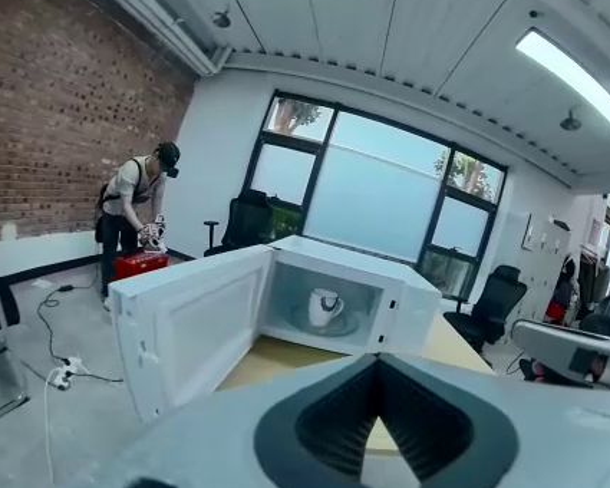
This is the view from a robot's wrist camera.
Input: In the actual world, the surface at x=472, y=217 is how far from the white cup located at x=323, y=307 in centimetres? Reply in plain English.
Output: 284 centimeters
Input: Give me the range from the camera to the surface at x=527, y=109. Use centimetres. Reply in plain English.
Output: Depth: 129 centimeters.
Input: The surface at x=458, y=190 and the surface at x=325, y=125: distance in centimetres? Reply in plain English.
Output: Best guess: 193 centimeters.
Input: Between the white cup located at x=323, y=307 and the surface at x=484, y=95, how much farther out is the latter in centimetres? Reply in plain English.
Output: Around 94 centimeters, I think.
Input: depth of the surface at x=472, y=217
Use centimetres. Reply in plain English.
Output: Roughly 231 centimeters from the viewpoint.
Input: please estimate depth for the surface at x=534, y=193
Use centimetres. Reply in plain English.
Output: It's about 185 centimeters away.
